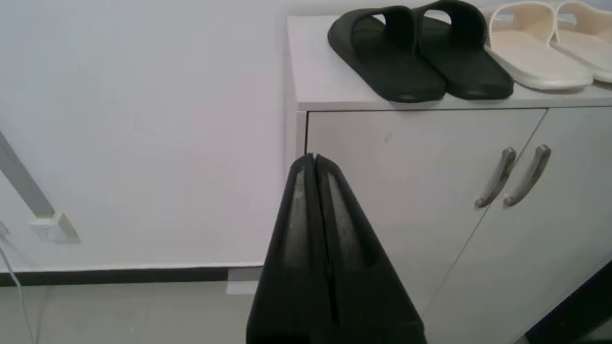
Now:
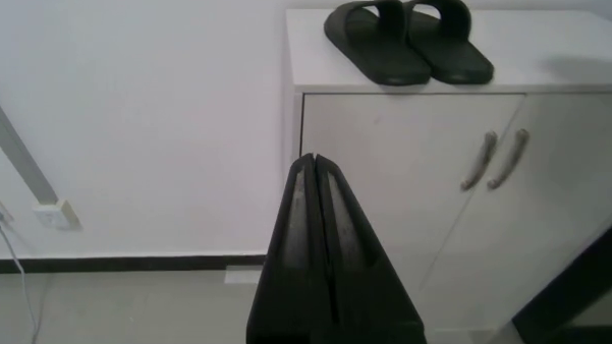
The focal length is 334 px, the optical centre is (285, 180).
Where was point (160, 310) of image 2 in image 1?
[160, 324]
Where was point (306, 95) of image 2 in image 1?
[310, 112]
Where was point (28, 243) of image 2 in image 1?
[24, 257]
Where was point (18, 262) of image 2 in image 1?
[14, 275]
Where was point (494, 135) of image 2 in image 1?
[512, 152]
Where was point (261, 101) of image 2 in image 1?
[262, 111]
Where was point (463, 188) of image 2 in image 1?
[478, 206]
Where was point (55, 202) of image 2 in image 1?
[52, 215]
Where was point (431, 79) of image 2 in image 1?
[445, 95]
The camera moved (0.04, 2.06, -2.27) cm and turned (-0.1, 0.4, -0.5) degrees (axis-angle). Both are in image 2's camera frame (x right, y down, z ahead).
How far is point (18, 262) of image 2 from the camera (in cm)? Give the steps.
Same point in image 1: (14, 275)
Lens distortion: small
Corrected for the turn = (14, 275) rotated by (0.1, -0.4, 0.5) degrees = (9, 273)
Shift in y = 273 − 262 = 11 px
Pixels from centre = 273 − 180 = 93 px
Depth = (focal length × move down − pixels from centre × move ahead) ÷ shift = (334 × 2.06 − 93 × (-2.27)) ÷ 11 = (688.04 − (-211.11)) ÷ 11 = 899.15 ÷ 11 = 81.7 cm
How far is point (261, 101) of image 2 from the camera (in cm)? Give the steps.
Same point in image 1: (262, 111)
Lens distortion: small
Corrected for the turn = (262, 111) rotated by (0.1, -0.4, 0.5) degrees = (260, 110)
Shift in y = 110 − 101 = 9 px, too small to triangulate
Estimated depth ≈ 57.3 cm
